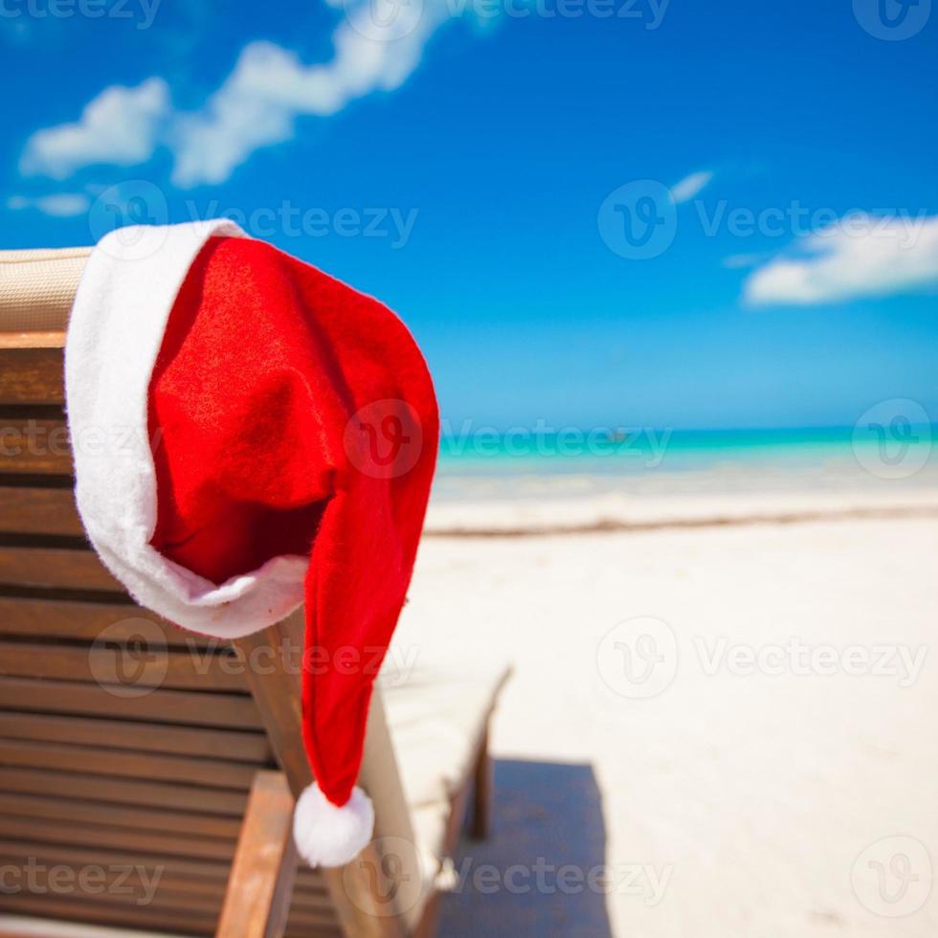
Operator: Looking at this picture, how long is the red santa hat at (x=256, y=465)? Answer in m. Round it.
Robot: Tip to tip, the red santa hat at (x=256, y=465) measures about 0.37 m.
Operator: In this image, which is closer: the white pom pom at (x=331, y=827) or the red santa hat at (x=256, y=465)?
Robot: Of the white pom pom at (x=331, y=827) and the red santa hat at (x=256, y=465), the one in front from the camera's view is the red santa hat.
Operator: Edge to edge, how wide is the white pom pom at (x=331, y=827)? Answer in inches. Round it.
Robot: Edge to edge, the white pom pom at (x=331, y=827) spans 2 in.
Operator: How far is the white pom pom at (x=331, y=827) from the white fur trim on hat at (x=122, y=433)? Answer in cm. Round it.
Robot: The white pom pom at (x=331, y=827) and the white fur trim on hat at (x=122, y=433) are 32 cm apart.
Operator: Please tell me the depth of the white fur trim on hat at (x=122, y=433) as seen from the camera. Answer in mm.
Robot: The range from the camera to the white fur trim on hat at (x=122, y=433) is 481 mm.
